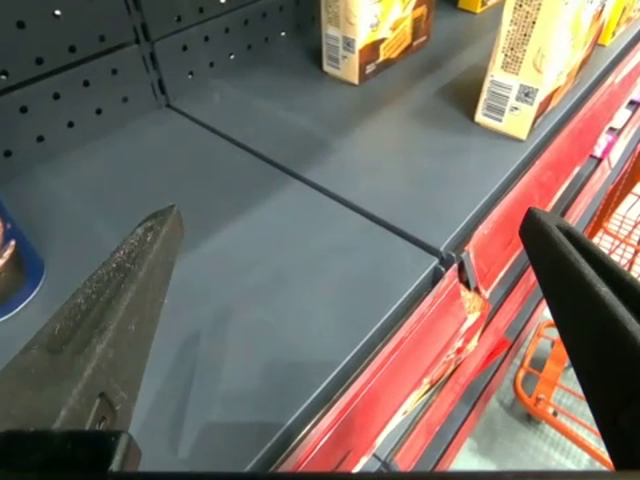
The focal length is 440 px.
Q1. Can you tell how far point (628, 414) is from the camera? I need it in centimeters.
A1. Close to 8 cm.

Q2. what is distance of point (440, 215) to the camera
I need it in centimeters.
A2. 30 cm, roughly.

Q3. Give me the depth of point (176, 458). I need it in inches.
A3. About 7 in from the camera.

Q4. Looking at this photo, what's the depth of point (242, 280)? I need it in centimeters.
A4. Estimated at 25 cm.

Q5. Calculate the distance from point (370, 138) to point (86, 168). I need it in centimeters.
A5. It's about 22 cm.

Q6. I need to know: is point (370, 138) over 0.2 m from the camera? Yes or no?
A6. Yes.

